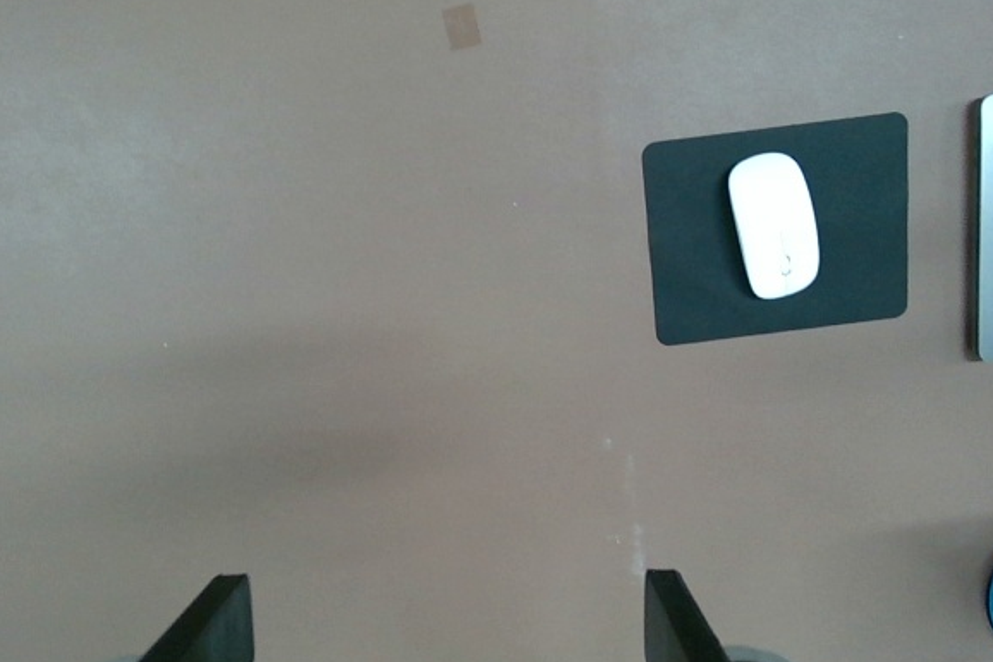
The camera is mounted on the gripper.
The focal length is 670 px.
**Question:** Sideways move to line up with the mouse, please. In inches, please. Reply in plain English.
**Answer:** Maybe 9 inches to the right.

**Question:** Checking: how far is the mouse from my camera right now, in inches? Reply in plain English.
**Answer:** Roughly 20 inches from the viewpoint.

